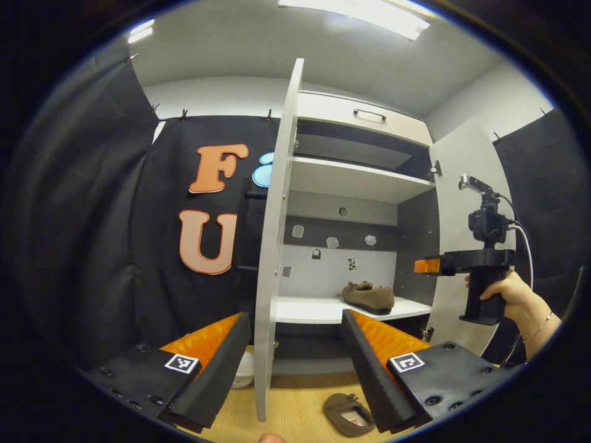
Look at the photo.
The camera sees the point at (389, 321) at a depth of fifty-six centimetres.
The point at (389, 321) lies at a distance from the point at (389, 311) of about eighteen centimetres.
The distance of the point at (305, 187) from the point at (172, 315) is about ninety-six centimetres.
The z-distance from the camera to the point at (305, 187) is seventy-five centimetres.
